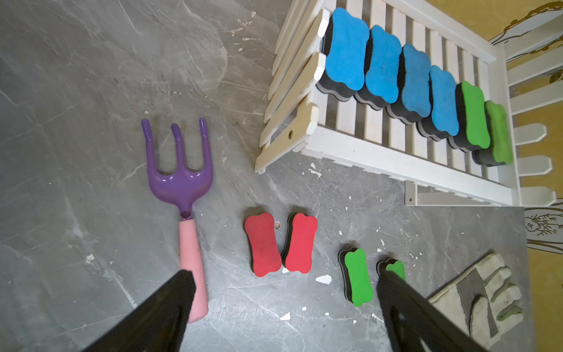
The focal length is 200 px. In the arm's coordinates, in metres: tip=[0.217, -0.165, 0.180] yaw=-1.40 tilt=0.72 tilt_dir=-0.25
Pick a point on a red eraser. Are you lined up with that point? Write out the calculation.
Red eraser: at (259, 224)
Where the gripper would land, going straight down: (237, 235)
Offset right in the image ≈ 0.025 m
Offset up in the image ≈ 0.014 m
Image right, in the arm's axes = (cos(yaw), sin(yaw)) = (cos(-1.40), sin(-1.40)) = (0.170, -0.985)
Image up, in the arm's axes = (-sin(yaw), cos(yaw)) = (0.985, 0.170)
Move = offset right × image right + offset up × image up = 0.025 × (0.170, -0.985) + 0.014 × (0.985, 0.170) = (0.018, -0.022) m
Target = tip + move = (0.217, -0.165) + (0.018, -0.022) = (0.235, -0.187) m
Length of the move = √(0.018² + (-0.022)²) = 0.028 m
Lined up (within 0.02 m)? 0.028 ≥ 0.02, so no
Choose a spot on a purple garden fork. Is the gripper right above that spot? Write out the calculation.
Purple garden fork: at (180, 187)
Where the gripper would land, going straight down: (237, 235)
Offset right in the image ≈ -0.071 m
Offset up in the image ≈ 0.056 m
Image right, in the arm's axes = (cos(yaw), sin(yaw)) = (cos(-1.40), sin(-1.40)) = (0.170, -0.985)
Image up, in the arm's axes = (-sin(yaw), cos(yaw)) = (0.985, 0.170)
Move = offset right × image right + offset up × image up = -0.071 × (0.170, -0.985) + 0.056 × (0.985, 0.170) = (0.043, 0.079) m
Target = tip + move = (0.217, -0.165) + (0.043, 0.079) = (0.260, -0.086) m
Length of the move = √(0.043² + 0.079²) = 0.090 m
Lined up (within 0.02 m)? 0.090 ≥ 0.02, so no
